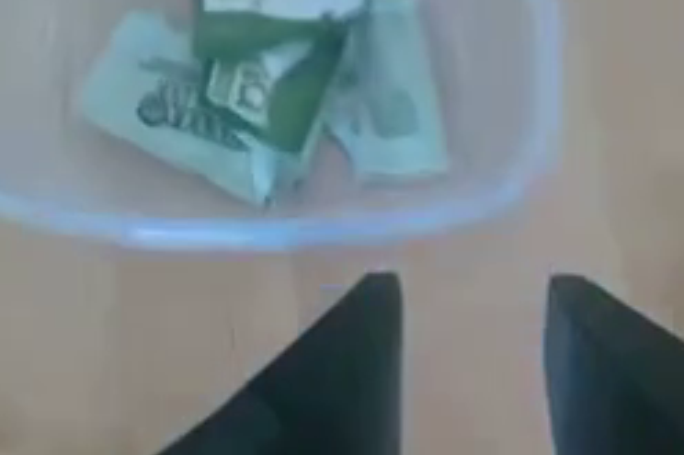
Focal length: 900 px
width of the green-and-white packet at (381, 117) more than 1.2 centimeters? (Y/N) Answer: Y.
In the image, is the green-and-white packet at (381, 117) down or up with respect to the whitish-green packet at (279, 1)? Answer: Down.
